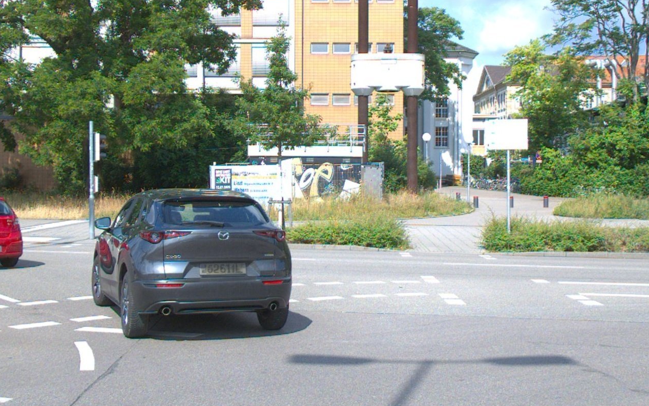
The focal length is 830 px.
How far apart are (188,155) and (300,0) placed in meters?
23.7

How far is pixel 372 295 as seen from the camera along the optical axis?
12.4m

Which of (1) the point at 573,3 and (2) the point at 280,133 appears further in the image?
(1) the point at 573,3

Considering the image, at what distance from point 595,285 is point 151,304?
8.69 m

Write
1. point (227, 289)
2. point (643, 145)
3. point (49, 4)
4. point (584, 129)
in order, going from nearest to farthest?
point (227, 289)
point (49, 4)
point (643, 145)
point (584, 129)

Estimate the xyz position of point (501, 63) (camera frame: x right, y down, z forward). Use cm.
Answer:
(1289, -967, 6023)

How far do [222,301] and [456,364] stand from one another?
2315 mm

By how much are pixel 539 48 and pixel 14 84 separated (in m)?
40.0

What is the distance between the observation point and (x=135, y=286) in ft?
27.6

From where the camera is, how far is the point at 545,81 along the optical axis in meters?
56.9

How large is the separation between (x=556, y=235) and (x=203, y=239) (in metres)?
15.3

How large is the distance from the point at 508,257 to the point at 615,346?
11971 mm

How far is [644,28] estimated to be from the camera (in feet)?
165

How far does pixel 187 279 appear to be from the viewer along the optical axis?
26.6 feet

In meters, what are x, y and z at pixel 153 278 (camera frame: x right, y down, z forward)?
(-1.67, 0.70, 8.09)

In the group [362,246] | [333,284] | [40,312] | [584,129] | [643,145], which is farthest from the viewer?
[584,129]

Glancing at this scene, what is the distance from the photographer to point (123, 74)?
35.7 meters

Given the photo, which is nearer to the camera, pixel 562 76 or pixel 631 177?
pixel 631 177

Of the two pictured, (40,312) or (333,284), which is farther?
(333,284)

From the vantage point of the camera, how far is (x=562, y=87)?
187 feet

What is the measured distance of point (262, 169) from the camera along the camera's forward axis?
3319cm

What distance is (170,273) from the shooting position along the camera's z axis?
8043mm

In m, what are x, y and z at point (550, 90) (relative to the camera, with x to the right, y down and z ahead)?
(15.45, -7.35, 56.56)
